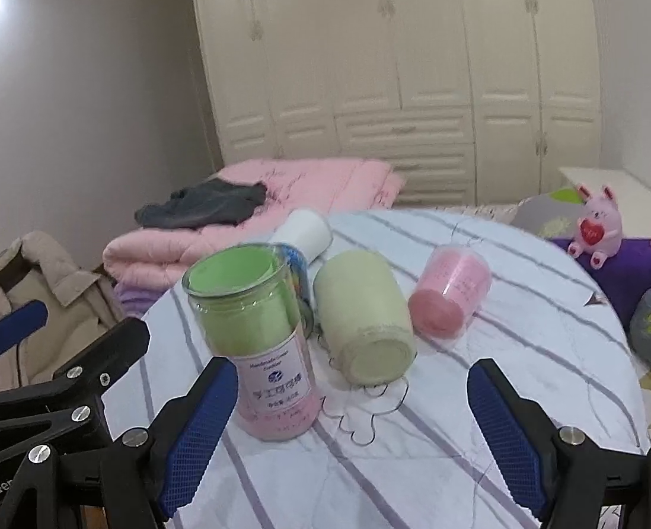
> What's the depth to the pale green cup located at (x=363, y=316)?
~265 mm
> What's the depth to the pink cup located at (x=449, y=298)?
~288 mm
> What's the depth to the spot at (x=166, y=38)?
~2790 mm
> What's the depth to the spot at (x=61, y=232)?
~2066 mm
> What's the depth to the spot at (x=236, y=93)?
~2078 mm
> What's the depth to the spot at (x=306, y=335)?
~336 mm
